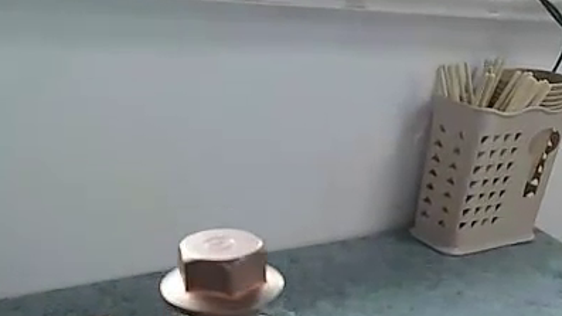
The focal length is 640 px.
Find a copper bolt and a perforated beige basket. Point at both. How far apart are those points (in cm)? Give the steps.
Copper bolt: pixel (224, 281), depth ≈ 10.7 cm
Perforated beige basket: pixel (489, 165), depth ≈ 65.2 cm
Gap across the image ≈ 26.4 cm
Depth gap = 65.2 - 10.7 = 54.5 cm
Total distance = √(gap across the image² + depth gap²) = √(26.4² + 54.5²) = 60.6 cm
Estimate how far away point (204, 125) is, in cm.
54.6
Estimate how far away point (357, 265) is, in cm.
63.7
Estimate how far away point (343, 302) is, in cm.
56.7
